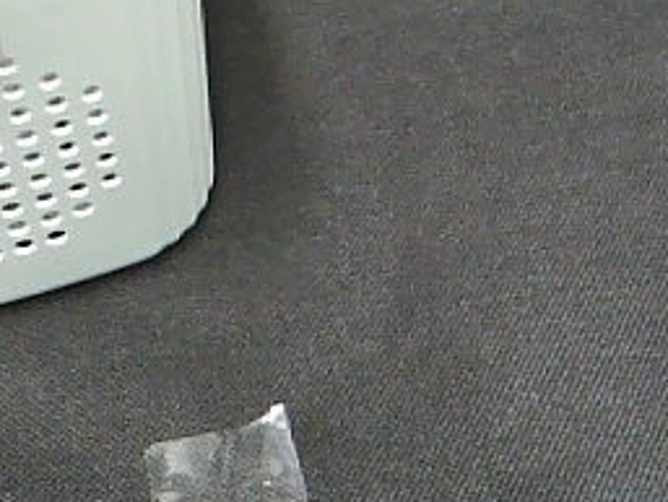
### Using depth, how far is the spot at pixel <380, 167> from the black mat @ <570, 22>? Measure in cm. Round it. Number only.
10

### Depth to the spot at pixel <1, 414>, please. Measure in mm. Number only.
399

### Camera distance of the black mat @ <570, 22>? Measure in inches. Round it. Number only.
19

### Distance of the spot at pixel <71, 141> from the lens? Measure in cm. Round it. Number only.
36

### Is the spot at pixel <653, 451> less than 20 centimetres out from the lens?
No

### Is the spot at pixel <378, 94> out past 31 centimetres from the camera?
Yes

